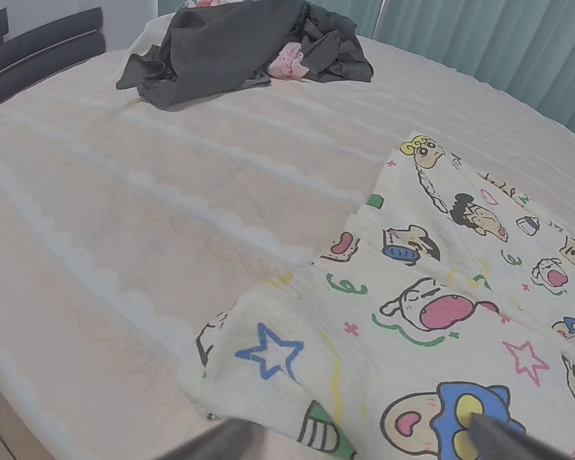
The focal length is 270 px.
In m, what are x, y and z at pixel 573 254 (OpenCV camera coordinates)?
(0.300, 0.011, 0.190)

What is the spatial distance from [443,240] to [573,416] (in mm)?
137

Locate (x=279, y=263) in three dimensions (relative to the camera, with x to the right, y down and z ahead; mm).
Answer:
(-5, 20, 162)

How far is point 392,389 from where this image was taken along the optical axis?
0.092m

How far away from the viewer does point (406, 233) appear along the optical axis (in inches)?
6.83

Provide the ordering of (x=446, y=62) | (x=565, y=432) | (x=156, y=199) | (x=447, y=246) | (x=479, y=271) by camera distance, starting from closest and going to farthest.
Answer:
(x=565, y=432) → (x=479, y=271) → (x=447, y=246) → (x=156, y=199) → (x=446, y=62)

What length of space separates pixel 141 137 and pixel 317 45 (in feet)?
1.147

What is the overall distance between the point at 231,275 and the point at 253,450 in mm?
91

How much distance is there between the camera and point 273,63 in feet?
1.355

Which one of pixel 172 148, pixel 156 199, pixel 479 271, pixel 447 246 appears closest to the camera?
pixel 479 271

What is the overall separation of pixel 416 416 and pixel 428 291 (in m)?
0.067

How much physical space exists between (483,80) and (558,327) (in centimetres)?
152.9

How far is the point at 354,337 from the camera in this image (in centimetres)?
11.1

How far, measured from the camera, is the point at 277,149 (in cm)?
26.3

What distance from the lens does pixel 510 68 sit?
1008 millimetres

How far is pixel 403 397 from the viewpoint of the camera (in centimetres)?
8.9

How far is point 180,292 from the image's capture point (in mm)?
147

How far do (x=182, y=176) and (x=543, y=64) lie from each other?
1.670 meters

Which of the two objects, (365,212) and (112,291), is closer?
(112,291)

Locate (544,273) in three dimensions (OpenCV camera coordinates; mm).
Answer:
(221, 29, 169)

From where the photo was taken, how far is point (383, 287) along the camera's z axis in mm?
133

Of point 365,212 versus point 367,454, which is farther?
point 365,212

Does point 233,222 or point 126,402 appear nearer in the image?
point 126,402
